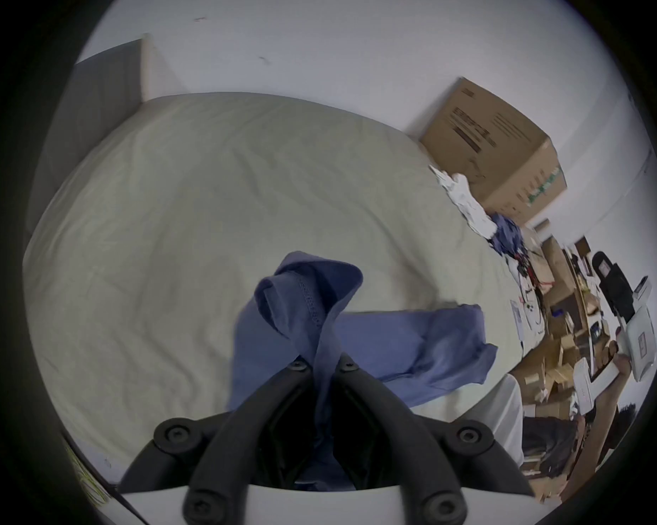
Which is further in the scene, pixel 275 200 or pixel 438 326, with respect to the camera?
pixel 275 200

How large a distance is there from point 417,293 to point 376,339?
142 millimetres

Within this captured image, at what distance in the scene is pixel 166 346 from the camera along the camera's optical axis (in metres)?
0.185

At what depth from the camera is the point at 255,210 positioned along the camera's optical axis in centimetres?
33.0

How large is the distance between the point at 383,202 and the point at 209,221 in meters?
0.383

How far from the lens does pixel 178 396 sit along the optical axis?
161mm

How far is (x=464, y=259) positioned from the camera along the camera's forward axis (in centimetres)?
48.7

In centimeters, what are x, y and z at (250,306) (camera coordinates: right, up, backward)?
(-10.4, -5.9, -25.2)

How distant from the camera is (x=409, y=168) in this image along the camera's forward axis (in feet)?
2.127

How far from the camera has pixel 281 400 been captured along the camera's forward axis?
6.3 cm

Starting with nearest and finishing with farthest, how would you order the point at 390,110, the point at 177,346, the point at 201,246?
the point at 177,346, the point at 201,246, the point at 390,110

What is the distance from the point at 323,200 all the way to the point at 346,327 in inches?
10.00

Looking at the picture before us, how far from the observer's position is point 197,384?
0.587 ft

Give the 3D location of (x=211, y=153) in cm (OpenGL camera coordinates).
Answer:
(-27.0, 25.5, -37.0)

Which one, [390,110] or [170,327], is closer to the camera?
[170,327]

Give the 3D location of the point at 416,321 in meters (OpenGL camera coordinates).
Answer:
(0.151, -0.100, -0.314)

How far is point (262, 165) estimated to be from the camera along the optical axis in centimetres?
39.7

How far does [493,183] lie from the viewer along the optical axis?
0.580 meters

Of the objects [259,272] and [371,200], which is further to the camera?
[371,200]

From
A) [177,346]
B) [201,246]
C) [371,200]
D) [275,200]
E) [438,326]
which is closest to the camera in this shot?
[177,346]

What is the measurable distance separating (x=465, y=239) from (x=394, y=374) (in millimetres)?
509

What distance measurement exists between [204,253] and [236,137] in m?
0.360

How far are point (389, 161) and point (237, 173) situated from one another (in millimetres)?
500
